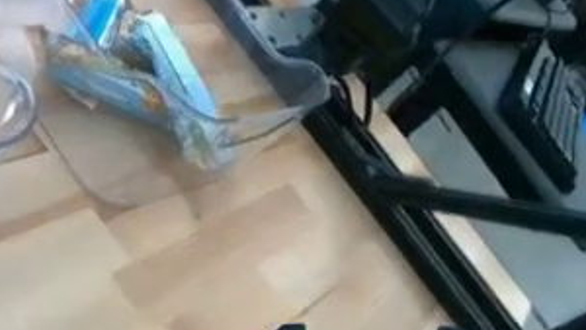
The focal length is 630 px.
From the viewpoint of this shot, is pixel (163, 219) under 0.3 metres away?
nope
how far is it pixel (542, 168) to pixel (155, 165)
I need it in m. Digits only.
0.59
At what distance from the camera does pixel (516, 190) appear? I need it in m. Digits only.
0.85
Find the distance between pixel (516, 190) and pixel (418, 262). I need it in m. Digits only.
0.31
Is the distance from the camera to pixel (506, 135) smaller than the distance from the camera to pixel (155, 165)?
nope
